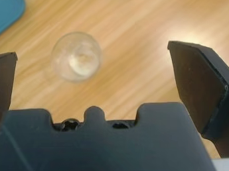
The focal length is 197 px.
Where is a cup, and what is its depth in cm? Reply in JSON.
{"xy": [76, 57], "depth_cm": 35.7}
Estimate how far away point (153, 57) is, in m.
0.35
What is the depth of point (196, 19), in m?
0.34
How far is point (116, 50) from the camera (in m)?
0.35
